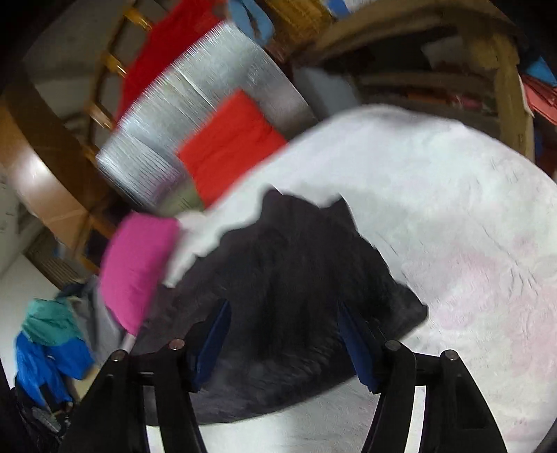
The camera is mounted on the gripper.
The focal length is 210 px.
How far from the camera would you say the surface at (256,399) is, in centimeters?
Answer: 14.1 centimeters
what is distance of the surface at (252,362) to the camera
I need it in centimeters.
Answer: 15.5 centimeters
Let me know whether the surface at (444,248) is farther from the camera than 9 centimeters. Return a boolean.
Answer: true
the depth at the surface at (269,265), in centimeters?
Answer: 22.3 centimeters
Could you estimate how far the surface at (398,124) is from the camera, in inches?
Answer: 13.1 inches
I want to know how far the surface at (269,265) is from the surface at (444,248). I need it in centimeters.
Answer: 18.2 centimeters
